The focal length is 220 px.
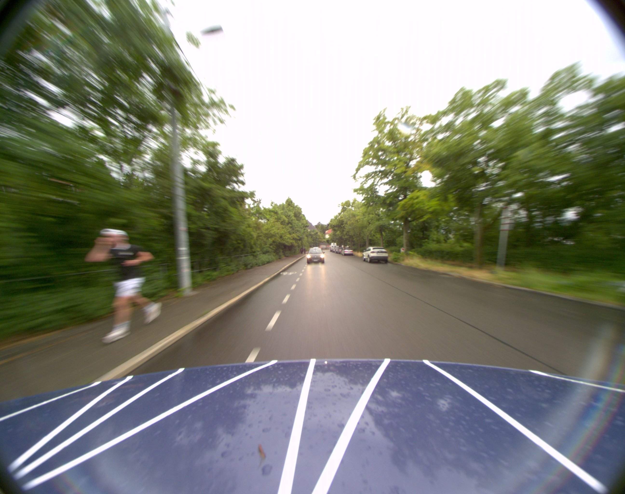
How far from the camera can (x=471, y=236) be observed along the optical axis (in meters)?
16.3

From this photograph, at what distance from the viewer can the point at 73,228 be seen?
423cm

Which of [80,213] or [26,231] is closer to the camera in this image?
[26,231]

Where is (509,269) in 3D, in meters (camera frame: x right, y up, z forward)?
(11.39, -1.17, 12.75)

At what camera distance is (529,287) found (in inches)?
290

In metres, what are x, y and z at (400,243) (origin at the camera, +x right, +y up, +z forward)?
(12.44, 0.78, 31.34)

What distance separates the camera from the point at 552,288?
675cm

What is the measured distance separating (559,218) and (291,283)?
12696mm

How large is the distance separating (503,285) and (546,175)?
4028 mm

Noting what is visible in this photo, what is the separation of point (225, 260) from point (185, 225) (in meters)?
4.90

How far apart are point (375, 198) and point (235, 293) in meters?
15.3

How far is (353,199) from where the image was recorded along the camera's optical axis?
4800cm

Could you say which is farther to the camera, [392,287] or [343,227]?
[343,227]

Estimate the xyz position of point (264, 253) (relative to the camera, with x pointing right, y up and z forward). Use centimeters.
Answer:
(-466, -37, 2086)

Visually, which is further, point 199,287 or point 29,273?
point 199,287

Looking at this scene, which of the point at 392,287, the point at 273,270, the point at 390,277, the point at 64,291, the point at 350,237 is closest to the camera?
the point at 64,291

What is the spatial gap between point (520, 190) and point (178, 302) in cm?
1224

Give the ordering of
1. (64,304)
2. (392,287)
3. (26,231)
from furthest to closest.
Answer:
1. (392,287)
2. (64,304)
3. (26,231)

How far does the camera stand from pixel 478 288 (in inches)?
342

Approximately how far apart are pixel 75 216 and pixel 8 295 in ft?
5.35

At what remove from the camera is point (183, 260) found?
7.39 m

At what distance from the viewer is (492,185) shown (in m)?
10.1

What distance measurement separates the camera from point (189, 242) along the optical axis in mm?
8365
